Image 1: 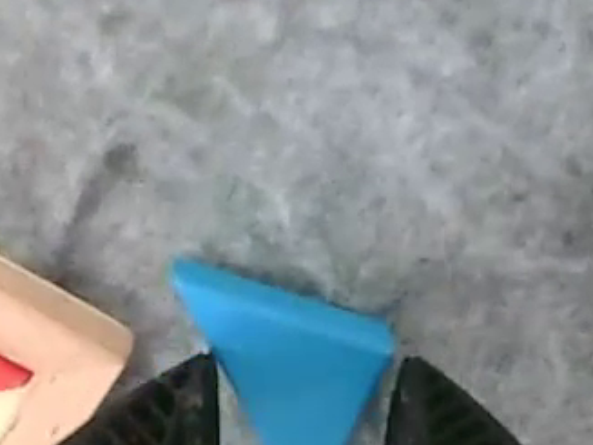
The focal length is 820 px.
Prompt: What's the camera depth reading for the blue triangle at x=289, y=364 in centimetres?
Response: 12.5cm.

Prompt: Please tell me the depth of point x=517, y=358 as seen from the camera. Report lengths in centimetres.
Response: 13.8cm.

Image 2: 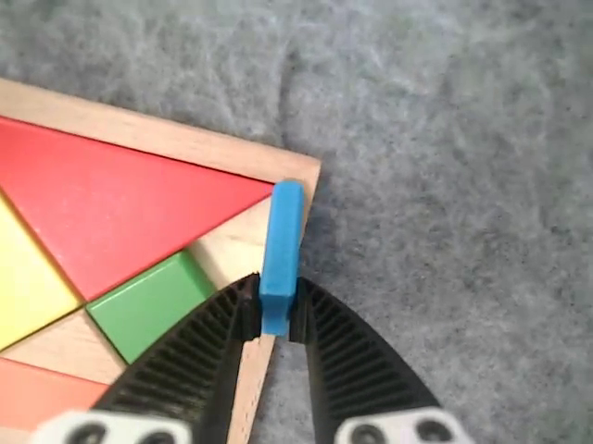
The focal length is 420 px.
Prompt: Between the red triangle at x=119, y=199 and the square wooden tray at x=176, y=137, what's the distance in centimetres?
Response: 2.6cm.

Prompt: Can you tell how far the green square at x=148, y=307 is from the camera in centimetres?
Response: 13.5cm.

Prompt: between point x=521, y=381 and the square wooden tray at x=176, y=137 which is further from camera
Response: Point x=521, y=381.

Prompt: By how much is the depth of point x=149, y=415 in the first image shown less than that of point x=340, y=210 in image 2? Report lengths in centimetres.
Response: 2.8cm.

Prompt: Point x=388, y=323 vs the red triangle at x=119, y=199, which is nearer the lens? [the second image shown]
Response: The red triangle at x=119, y=199.

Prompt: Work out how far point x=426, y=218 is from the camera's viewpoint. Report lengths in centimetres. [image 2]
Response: 13.8cm.

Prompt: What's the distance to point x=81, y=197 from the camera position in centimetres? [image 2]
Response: 12.6cm.

